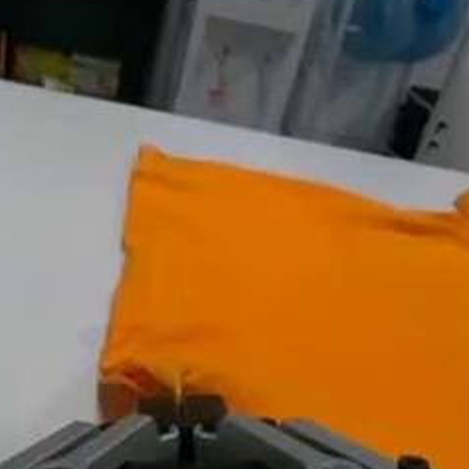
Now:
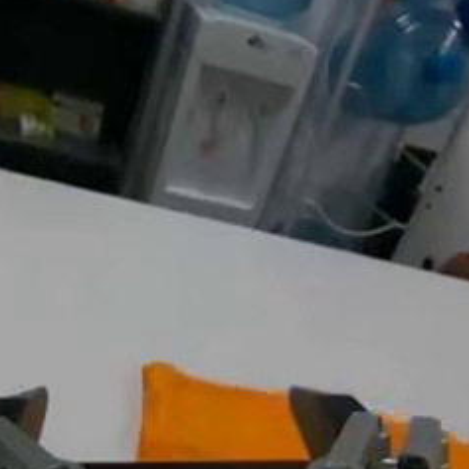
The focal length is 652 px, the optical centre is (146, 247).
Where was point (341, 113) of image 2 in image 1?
[342, 56]
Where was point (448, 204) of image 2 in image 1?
[453, 141]
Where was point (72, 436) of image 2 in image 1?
[61, 228]
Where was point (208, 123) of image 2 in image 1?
[216, 73]
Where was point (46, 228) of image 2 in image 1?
[51, 121]
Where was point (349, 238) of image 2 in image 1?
hidden
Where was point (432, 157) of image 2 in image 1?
[436, 96]
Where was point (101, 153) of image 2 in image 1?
hidden
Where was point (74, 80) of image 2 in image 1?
[92, 42]
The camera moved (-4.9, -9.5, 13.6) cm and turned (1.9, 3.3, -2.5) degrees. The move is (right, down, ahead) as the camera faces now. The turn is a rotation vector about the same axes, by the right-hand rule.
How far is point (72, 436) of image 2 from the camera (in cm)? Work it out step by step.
In image 1: (61, 228)
Lens distortion: small
Without the rotation = (61, 228) rotated by (-1.9, -3.3, 2.5) degrees = (23, 245)
Disparity in y = 245 - 436 = -191 px
Pixels from centre = 245 - 247 = -2 px
Depth = (focal length * move down - pixels from centre * move ahead) / disparity = (652 * (-9.5) - (-2) * 13.6) / (-191) = (-6194 - (-27.2)) / (-191) = -6166.8 / (-191) = 32.3 cm
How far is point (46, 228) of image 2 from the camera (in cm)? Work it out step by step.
In image 1: (51, 121)
Lens distortion: small
Without the rotation = (51, 121) rotated by (-1.9, -3.3, 2.5) degrees = (18, 137)
Disparity in y = 137 - 228 = -91 px
Pixels from centre = 137 - 247 = -110 px
Depth = (focal length * move down - pixels from centre * move ahead) / disparity = (652 * (-9.5) - (-110) * 13.6) / (-91) = (-6194 - (-1496)) / (-91) = -4698 / (-91) = 51.6 cm
